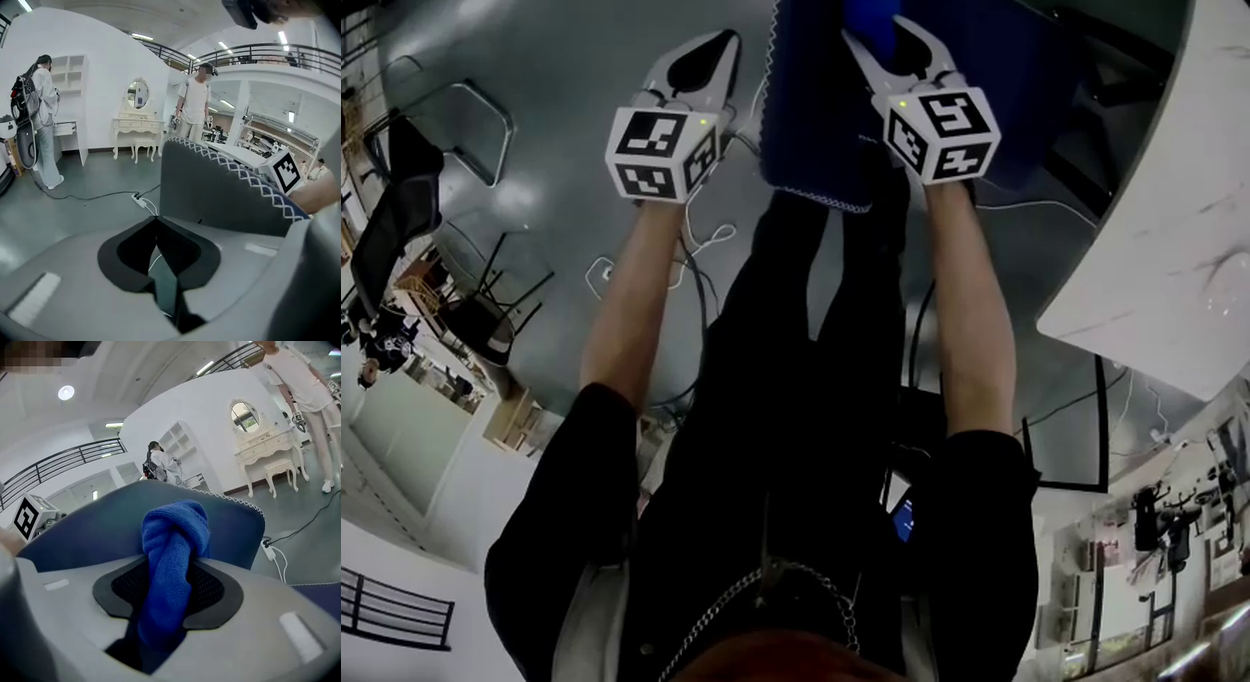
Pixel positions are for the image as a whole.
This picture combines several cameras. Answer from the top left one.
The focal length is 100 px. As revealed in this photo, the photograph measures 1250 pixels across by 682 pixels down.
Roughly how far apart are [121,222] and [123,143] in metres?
1.74

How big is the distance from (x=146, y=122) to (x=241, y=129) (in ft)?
8.11

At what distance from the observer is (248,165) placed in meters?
0.42

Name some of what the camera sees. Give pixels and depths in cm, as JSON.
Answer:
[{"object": "power strip", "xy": [140, 198], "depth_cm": 106.8}]

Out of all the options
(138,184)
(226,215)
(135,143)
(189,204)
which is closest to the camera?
(226,215)

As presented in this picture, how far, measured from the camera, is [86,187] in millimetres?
962

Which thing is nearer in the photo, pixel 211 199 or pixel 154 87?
pixel 211 199

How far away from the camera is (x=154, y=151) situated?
1.81 m

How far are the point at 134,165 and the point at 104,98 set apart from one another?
1.41m

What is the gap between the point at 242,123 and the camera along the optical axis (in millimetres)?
2254

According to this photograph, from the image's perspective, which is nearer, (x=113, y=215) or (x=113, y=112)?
(x=113, y=215)

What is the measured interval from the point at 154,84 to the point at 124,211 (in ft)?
7.79

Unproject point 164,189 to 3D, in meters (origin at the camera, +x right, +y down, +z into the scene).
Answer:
(-0.014, 0.047, 0.247)

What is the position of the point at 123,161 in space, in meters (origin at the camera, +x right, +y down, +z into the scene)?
(-0.839, -0.163, 1.676)

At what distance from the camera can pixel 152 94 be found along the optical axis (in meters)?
1.81

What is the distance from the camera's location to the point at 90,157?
1.54 meters

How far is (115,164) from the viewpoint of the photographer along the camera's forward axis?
1546 millimetres

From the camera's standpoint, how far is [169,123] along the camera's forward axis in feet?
16.79
